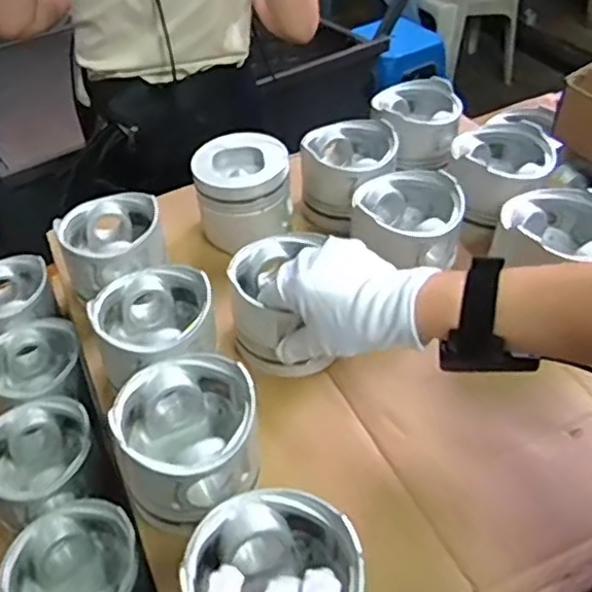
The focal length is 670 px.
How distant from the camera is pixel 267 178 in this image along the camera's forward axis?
27.85 inches

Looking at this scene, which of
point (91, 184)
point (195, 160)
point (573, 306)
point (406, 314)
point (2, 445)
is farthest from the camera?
point (91, 184)

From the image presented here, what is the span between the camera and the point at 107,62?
1044 millimetres

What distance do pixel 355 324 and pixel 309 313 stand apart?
4.1cm

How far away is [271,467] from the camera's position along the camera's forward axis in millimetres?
565

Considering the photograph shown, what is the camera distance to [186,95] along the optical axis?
104.8 centimetres

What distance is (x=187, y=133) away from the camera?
1058 mm

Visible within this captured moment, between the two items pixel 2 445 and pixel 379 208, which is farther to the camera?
pixel 379 208

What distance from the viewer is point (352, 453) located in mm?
574

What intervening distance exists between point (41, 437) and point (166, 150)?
55.8 centimetres

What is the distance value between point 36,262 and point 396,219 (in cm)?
42.0

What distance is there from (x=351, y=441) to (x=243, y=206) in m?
0.27

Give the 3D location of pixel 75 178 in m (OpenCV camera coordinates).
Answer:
(-0.360, -0.191, 1.051)

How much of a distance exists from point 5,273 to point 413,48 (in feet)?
6.35

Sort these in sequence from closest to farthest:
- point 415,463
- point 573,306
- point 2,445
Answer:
1. point 573,306
2. point 415,463
3. point 2,445

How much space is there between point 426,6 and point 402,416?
236.6 centimetres

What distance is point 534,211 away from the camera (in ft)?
2.22

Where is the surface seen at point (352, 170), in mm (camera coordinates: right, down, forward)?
(58, -133, 708)

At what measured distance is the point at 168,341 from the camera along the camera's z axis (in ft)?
1.80

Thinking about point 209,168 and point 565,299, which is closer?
point 565,299

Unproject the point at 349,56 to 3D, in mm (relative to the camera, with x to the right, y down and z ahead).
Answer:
(142, -645, 1775)

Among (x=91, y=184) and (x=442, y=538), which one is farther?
(x=91, y=184)

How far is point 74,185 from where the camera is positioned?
105.5cm
